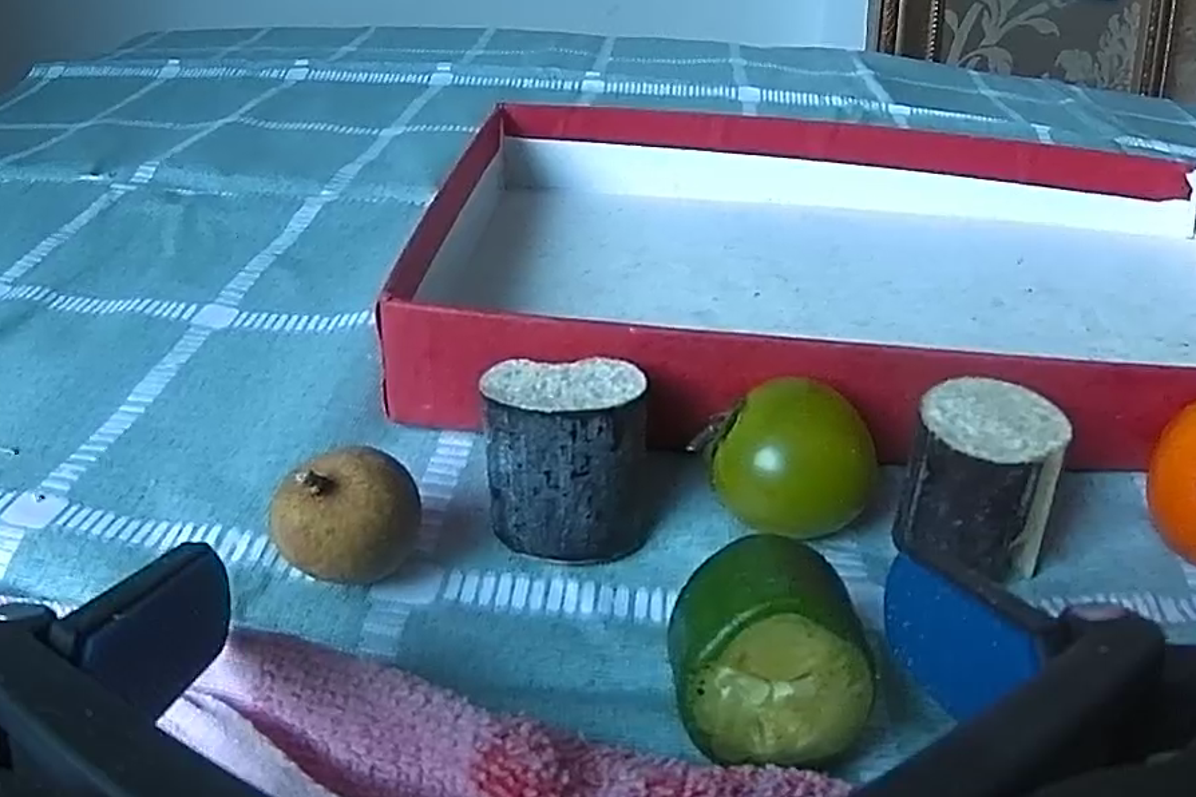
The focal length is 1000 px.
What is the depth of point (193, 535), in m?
0.203
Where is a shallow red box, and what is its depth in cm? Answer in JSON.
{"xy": [767, 244], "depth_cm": 35.3}
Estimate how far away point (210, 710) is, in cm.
14.9
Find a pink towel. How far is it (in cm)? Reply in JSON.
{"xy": [455, 733], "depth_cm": 13.4}
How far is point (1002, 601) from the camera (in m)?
0.108
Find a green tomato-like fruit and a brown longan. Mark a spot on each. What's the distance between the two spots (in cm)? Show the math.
Green tomato-like fruit: at (792, 459), depth ≈ 19.9 cm
Brown longan: at (344, 512), depth ≈ 18.3 cm
Offset in the image plane ≈ 8.9 cm
Depth offset = 19.9 - 18.3 = 1.6 cm
Distance = √(offset in the image plane² + depth offset²) = √(8.9² + 1.6²) = 9.0 cm
